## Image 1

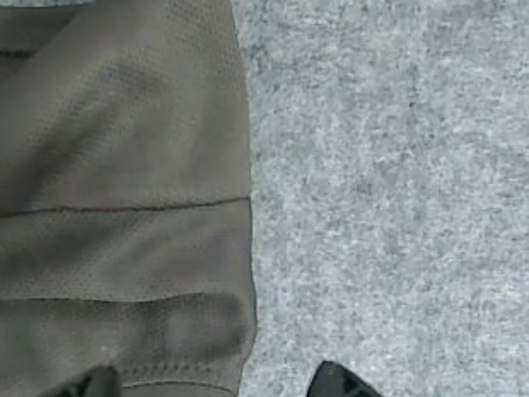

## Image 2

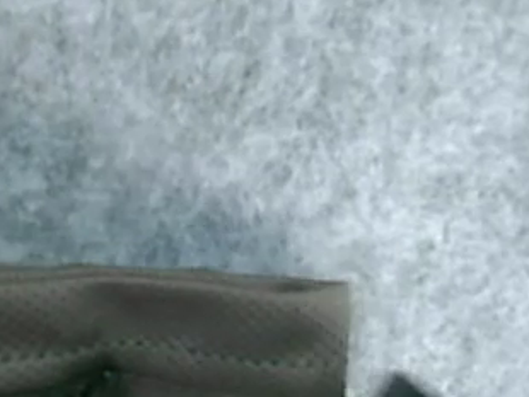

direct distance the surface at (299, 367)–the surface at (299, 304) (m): 0.010
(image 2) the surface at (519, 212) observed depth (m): 0.134
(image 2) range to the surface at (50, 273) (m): 0.119
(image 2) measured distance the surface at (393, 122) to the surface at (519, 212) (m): 0.027
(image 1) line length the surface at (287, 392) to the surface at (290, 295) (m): 0.028
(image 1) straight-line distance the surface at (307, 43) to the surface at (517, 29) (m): 0.061
